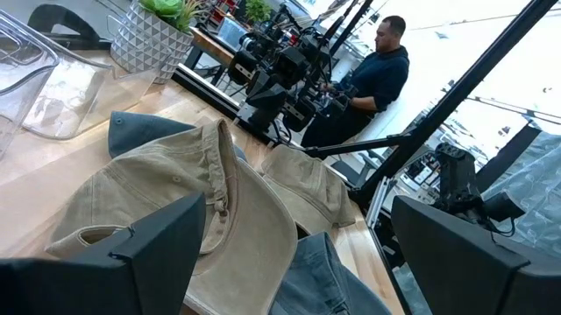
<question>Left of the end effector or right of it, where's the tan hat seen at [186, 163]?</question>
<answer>Left.</answer>
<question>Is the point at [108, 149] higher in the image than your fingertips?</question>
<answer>Yes.</answer>
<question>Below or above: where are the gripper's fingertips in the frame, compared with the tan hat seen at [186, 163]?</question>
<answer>Below.</answer>
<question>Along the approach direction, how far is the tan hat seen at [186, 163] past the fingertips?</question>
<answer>0.208 meters.</answer>
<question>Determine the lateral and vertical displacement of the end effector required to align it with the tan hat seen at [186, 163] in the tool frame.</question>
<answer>Left by 0.121 meters, down by 0.059 meters.</answer>
